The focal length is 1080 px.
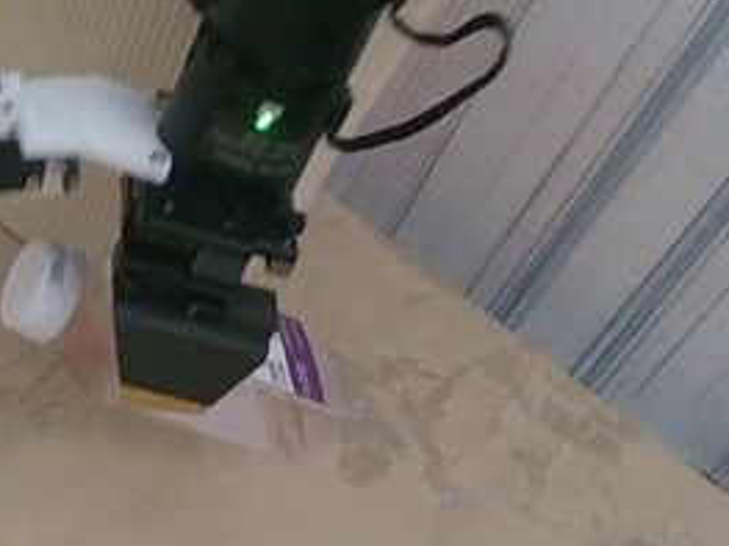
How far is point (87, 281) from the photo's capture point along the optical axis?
1.631 feet

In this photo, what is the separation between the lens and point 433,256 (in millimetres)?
846

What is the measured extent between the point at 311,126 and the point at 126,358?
10.7cm

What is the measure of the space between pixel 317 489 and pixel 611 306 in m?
0.319

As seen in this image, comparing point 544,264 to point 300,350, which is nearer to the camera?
point 300,350

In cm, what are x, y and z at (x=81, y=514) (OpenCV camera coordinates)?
(-12.8, 11.0, 47.7)

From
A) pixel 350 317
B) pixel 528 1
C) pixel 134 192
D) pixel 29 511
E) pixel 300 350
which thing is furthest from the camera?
pixel 528 1

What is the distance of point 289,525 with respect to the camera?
0.531 meters

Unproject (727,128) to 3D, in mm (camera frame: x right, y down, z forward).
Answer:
(223, -90, 720)

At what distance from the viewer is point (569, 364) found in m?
0.825

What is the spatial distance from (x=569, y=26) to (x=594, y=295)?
18.8 cm

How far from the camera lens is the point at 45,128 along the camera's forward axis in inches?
14.49

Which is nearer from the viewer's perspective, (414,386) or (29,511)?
(29,511)

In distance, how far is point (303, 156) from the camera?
0.370 meters

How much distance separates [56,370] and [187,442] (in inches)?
2.99

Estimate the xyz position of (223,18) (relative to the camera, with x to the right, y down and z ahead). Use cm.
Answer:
(-4.5, -8.0, 33.8)

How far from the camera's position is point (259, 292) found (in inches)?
15.75

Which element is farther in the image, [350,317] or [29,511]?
[350,317]

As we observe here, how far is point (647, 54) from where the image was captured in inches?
28.58

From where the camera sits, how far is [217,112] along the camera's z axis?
35.0 cm

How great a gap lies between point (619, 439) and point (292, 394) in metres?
0.247

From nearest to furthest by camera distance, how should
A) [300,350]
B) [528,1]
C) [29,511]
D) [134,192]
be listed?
[134,192]
[29,511]
[300,350]
[528,1]

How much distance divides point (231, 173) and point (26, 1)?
0.183 meters
